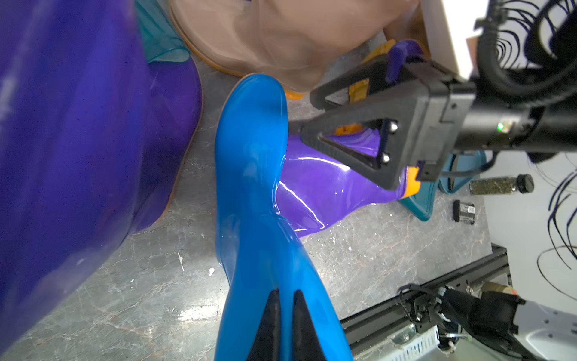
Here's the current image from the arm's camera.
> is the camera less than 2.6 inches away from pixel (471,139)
no
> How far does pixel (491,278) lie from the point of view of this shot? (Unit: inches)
around 21.6 inches
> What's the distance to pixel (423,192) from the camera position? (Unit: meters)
around 0.437 meters
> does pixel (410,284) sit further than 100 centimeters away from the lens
no
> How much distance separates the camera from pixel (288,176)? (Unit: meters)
around 0.313 meters
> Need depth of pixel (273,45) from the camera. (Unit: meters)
around 0.271 meters
